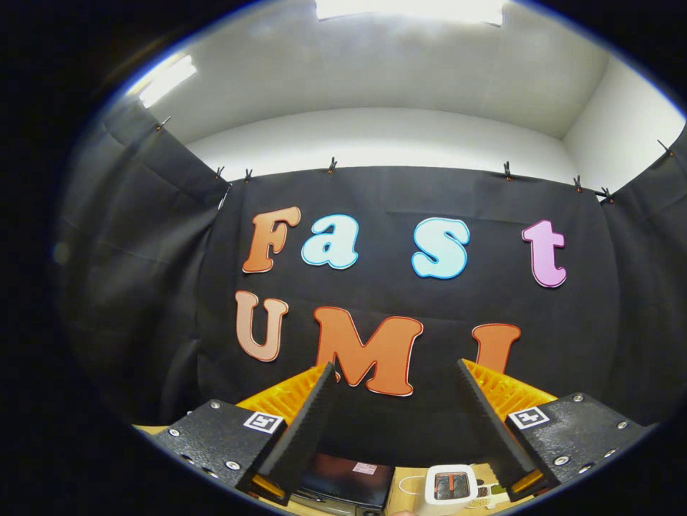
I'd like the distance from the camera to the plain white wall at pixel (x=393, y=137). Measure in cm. 159.0
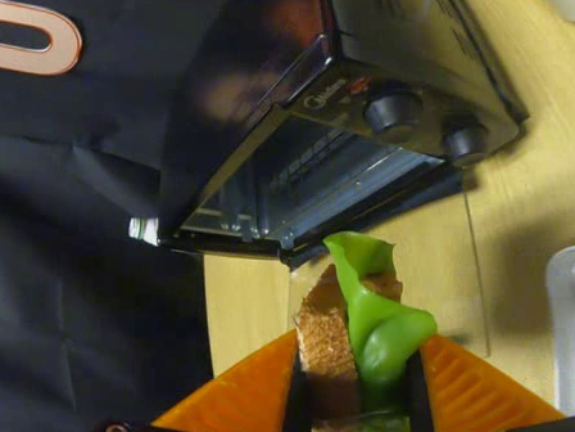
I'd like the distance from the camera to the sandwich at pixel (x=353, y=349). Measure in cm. 12.2
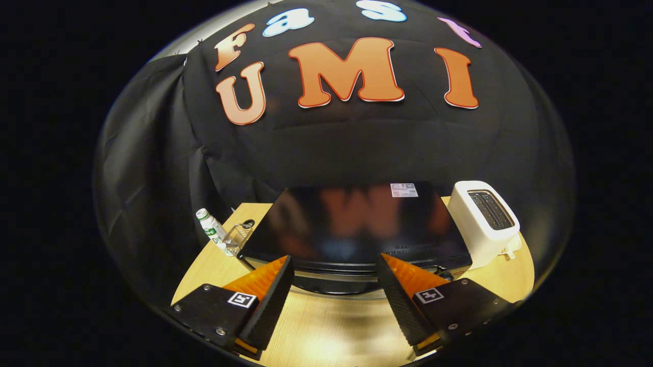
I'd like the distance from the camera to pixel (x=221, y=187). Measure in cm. 85.3
